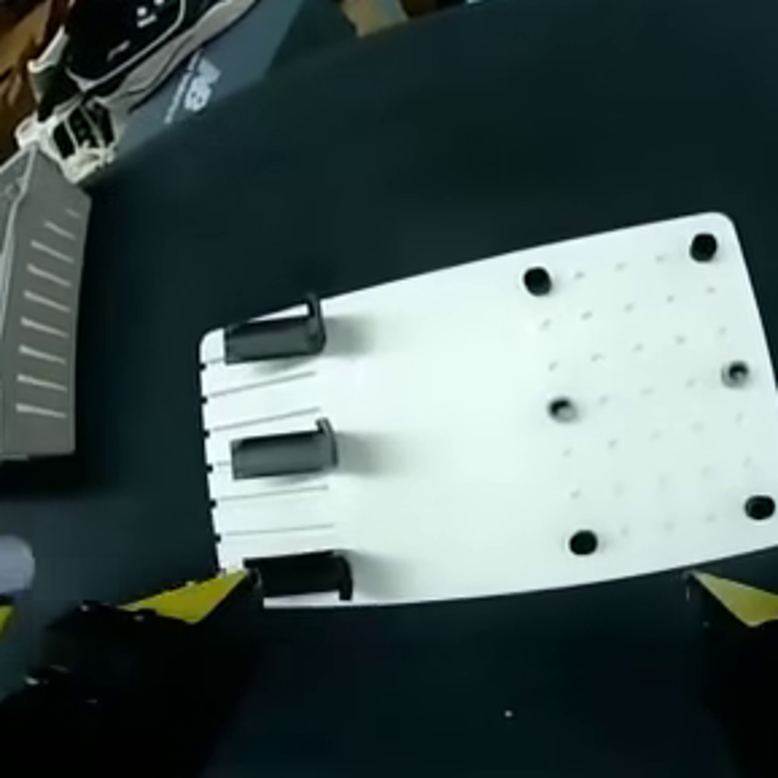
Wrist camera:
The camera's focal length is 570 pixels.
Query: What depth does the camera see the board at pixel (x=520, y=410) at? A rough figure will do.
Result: Approximately 0.26 m
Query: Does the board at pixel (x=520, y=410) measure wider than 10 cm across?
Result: Yes
